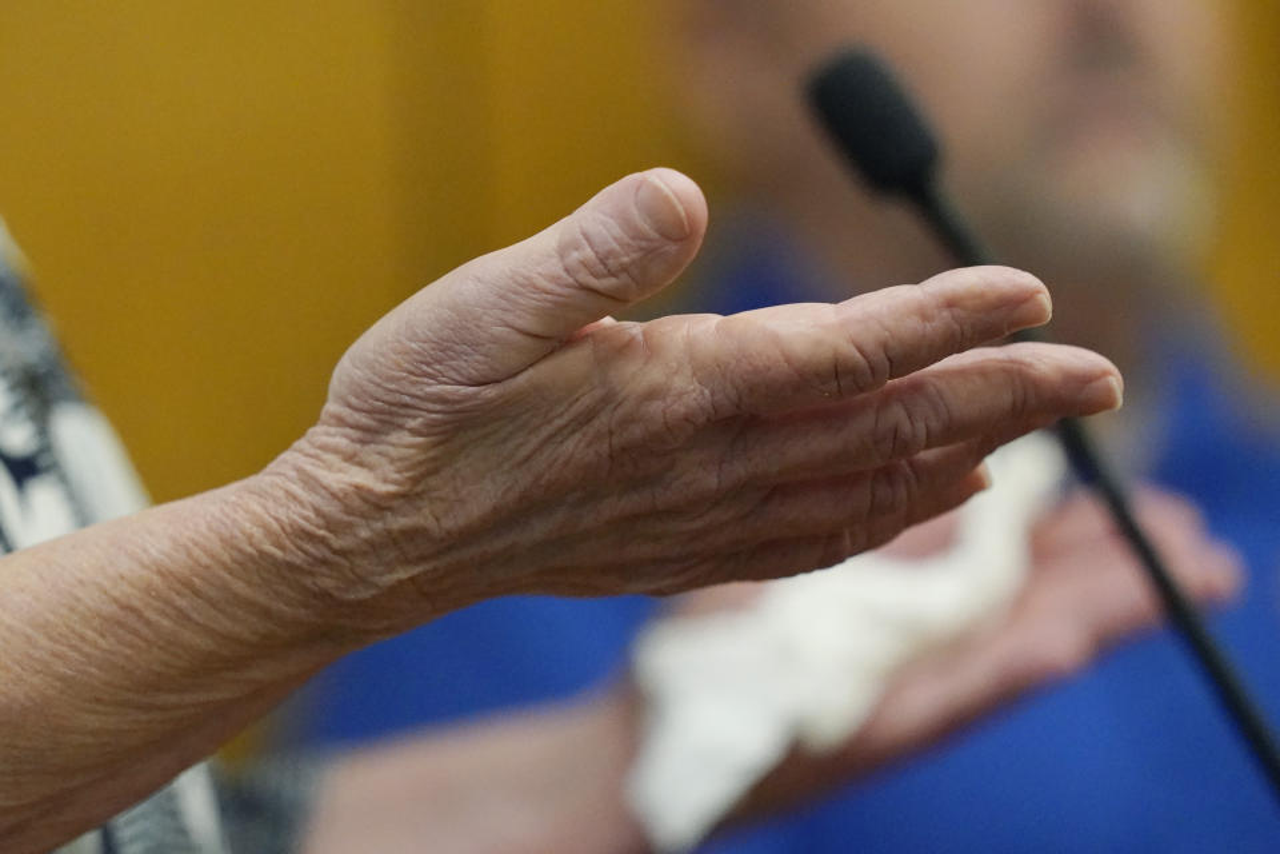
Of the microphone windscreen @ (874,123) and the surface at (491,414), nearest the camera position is the surface at (491,414).
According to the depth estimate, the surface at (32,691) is 35 centimetres from the camera.
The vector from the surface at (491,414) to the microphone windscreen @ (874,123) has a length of 13 centimetres.
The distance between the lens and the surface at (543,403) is 35 centimetres.
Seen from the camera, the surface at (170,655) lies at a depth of 36 centimetres.
